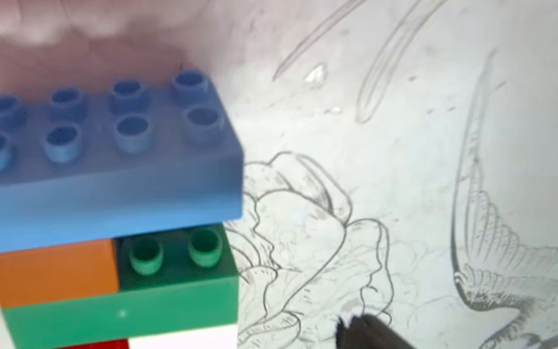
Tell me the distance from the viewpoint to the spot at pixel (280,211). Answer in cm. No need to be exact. 17 cm
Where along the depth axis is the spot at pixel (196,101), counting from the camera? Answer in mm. 108 mm
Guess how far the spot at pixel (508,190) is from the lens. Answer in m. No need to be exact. 0.19 m
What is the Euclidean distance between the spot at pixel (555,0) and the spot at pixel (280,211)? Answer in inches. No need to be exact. 4 in
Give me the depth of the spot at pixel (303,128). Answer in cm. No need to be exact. 15 cm
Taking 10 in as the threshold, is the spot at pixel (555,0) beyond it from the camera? no
